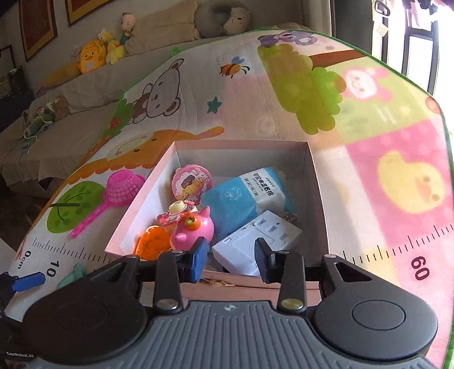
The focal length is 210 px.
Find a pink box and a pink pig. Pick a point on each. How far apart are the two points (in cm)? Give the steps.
Pink box: pixel (227, 159), depth ~ 30.2 cm
Pink pig: pixel (196, 224), depth ~ 18.5 cm
Offset across the image ~ 8.0 cm
Depth offset = 30.2 - 18.5 = 11.7 cm
Straight-line distance = sqrt(offset across the image**2 + depth offset**2) = sqrt(8.0**2 + 11.7**2) = 14.2 cm
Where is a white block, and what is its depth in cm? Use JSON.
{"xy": [234, 253], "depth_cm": 18.3}
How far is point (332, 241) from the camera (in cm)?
22.6
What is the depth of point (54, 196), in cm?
37.0
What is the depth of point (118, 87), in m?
1.113
